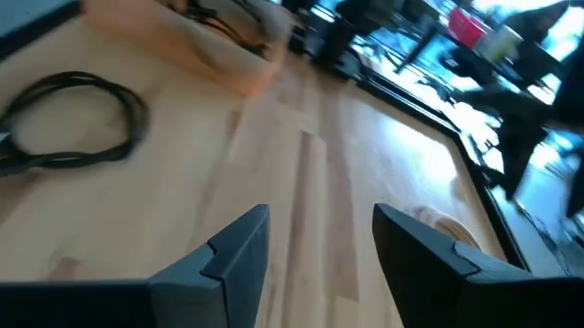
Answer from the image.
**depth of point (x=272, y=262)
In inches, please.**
Depth: 11.4 in.

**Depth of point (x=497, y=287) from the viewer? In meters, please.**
That's 0.051 m.

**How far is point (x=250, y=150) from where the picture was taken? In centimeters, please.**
Roughly 36.8 cm from the viewpoint.

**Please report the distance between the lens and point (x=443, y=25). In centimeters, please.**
215.3 cm.

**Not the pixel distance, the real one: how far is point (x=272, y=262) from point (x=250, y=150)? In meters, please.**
Straight line: 0.142 m.

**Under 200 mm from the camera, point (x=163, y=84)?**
No

